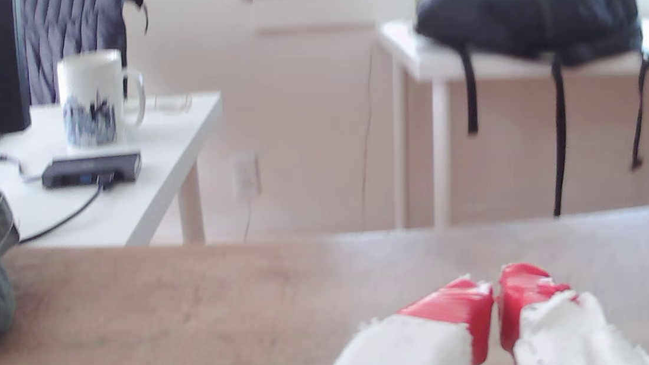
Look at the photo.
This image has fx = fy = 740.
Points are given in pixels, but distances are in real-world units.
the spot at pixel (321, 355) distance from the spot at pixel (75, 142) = 64 centimeters.
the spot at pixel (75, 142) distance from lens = 95 centimeters.
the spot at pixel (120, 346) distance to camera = 45 centimeters.
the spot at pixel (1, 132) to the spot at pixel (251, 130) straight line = 126 centimeters.
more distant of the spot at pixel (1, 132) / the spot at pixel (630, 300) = The spot at pixel (1, 132).
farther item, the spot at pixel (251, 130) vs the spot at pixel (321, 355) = The spot at pixel (251, 130).
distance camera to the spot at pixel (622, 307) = 46 centimeters.
